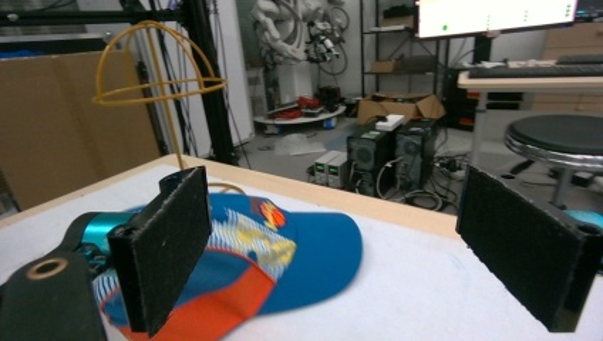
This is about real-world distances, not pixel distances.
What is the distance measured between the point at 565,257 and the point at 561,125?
3.527ft

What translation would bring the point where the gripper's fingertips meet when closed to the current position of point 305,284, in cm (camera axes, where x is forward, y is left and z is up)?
(17.4, 0.6, -10.0)

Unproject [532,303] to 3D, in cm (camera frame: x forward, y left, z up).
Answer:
(7.2, -5.4, -3.1)

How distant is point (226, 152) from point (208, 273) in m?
1.319

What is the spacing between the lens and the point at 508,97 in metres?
2.295

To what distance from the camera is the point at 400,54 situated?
3081 mm

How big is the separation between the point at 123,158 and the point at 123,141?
103 millimetres

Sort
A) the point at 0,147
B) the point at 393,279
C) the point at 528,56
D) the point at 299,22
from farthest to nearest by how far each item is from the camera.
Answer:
1. the point at 299,22
2. the point at 528,56
3. the point at 0,147
4. the point at 393,279

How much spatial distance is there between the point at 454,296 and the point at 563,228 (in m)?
0.250

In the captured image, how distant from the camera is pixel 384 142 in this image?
1.618 m

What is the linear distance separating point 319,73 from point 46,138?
2.648m

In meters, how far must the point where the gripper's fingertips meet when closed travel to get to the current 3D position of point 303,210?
0.325

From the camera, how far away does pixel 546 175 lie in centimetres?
177.5

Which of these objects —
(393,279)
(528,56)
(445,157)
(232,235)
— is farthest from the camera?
(528,56)

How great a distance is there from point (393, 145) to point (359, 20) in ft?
6.554

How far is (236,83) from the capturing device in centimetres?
234.0

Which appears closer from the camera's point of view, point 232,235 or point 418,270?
point 232,235

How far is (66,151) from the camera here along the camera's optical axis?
5.353 feet

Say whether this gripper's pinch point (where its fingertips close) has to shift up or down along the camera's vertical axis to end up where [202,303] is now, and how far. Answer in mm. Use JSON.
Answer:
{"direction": "down", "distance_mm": 104}

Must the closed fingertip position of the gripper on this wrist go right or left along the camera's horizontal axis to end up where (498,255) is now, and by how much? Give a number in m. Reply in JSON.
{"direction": "right", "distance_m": 0.045}

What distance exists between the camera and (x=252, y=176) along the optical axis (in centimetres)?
57.3

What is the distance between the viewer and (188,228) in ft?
0.275

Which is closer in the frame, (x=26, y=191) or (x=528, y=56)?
(x=26, y=191)

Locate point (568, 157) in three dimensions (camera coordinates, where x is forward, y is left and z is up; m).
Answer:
(0.752, -0.654, 0.031)

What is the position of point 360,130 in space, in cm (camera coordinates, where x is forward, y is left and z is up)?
(169.8, -32.3, 21.9)

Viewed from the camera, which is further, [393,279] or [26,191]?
[26,191]

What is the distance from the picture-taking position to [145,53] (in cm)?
180.6
